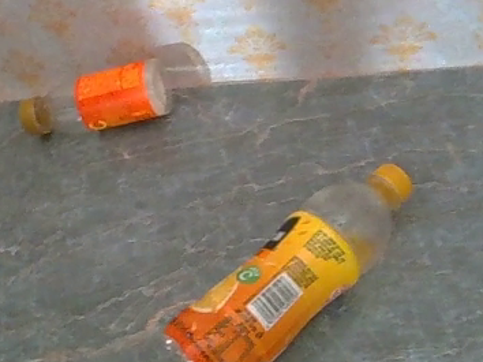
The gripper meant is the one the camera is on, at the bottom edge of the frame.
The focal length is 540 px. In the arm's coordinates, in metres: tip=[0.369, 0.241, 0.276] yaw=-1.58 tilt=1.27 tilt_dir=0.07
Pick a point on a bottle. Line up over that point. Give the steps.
Bottle: at (244, 321)
Spot straight below the gripper: below the picture
Error right in the picture ≈ -0.034 m
Error up in the picture ≈ 0.119 m
Picture right, in the arm's axes = (cos(yaw), sin(yaw)) = (cos(-1.58), sin(-1.58)) = (-0.009, -1.000)
Picture up, in the arm's axes = (-sin(yaw), cos(yaw)) = (1.000, -0.009)
Move = error right × picture right + error up × picture up = -0.034 × (-0.009, -1.000) + 0.119 × (1.000, -0.009) = (0.119, 0.033) m
New position = tip + move = (0.369, 0.241) + (0.119, 0.033) = (0.488, 0.274) m
Distance to move = √(0.119² + 0.033²) = 0.123 m
Already lined up (within 0.02 m)? 0.123 ≥ 0.02, so no
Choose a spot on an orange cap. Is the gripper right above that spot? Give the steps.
Orange cap: at (389, 176)
Spot straight below the gripper: below the picture
Error right in the picture ≈ 0.073 m
Error up in the picture ≈ 0.226 m
Picture right, in the arm's axes = (cos(yaw), sin(yaw)) = (cos(-1.58), sin(-1.58)) = (-0.009, -1.000)
Picture up, in the arm's axes = (-sin(yaw), cos(yaw)) = (1.000, -0.009)
Move = error right × picture right + error up × picture up = 0.073 × (-0.009, -1.000) + 0.226 × (1.000, -0.009) = (0.225, -0.075) m
New position = tip + move = (0.369, 0.241) + (0.225, -0.075) = (0.594, 0.166) m
Distance to move = √(0.225² + (-0.075)²) = 0.237 m
Lined up (within 0.02 m)? 0.237 ≥ 0.02, so no
